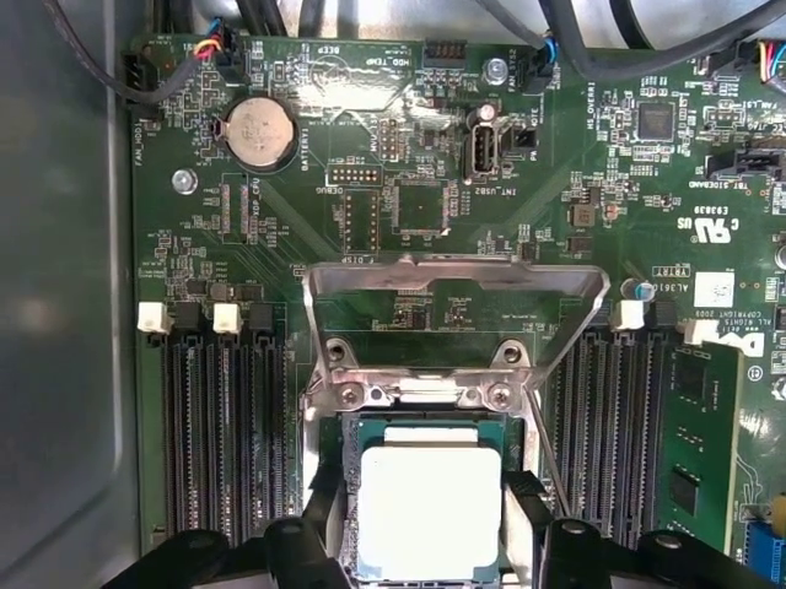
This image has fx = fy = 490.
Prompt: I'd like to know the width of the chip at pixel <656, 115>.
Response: Width-wise, the chip at pixel <656, 115> comes in at 1.2 cm.

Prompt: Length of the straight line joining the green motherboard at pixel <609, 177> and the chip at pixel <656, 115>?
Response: The 3D distance between the green motherboard at pixel <609, 177> and the chip at pixel <656, 115> comes to 2.4 cm.

